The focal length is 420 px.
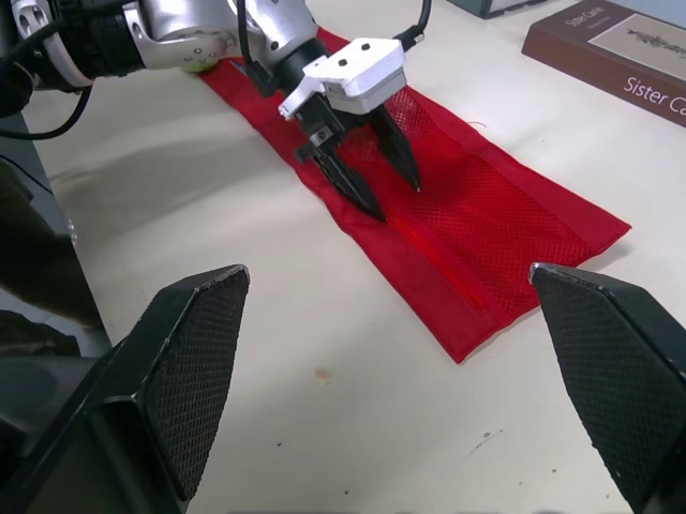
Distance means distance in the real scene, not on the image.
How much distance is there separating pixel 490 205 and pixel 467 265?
2.65 inches

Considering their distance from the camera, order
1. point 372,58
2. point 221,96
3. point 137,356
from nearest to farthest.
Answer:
point 137,356 < point 372,58 < point 221,96

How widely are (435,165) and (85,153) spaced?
0.320 metres

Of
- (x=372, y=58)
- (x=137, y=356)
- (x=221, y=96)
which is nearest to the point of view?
(x=137, y=356)

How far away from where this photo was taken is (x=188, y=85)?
450 mm

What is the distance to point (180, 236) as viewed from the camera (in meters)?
0.323

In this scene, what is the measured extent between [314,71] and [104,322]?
0.217 metres

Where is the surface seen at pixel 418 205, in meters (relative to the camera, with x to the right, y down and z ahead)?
(0.059, -0.041, 0.337)

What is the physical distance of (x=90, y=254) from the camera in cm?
31.1

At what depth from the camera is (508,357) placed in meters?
0.262

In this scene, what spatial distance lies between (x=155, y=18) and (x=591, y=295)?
0.984ft

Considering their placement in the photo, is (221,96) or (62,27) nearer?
(62,27)

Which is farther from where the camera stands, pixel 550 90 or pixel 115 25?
pixel 550 90

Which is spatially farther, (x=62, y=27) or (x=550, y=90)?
(x=550, y=90)

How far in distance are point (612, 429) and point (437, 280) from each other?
0.727ft

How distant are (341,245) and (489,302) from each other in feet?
0.374

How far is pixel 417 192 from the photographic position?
0.345 meters

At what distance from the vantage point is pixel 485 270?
0.300 metres

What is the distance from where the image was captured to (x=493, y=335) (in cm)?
27.2

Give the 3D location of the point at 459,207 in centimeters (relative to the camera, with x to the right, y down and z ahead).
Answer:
(9.2, -3.9, 33.6)

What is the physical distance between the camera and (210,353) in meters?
0.077

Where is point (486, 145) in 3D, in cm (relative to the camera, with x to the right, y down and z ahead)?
(13.1, -10.3, 38.6)

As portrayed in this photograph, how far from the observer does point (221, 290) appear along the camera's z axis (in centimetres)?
8.5
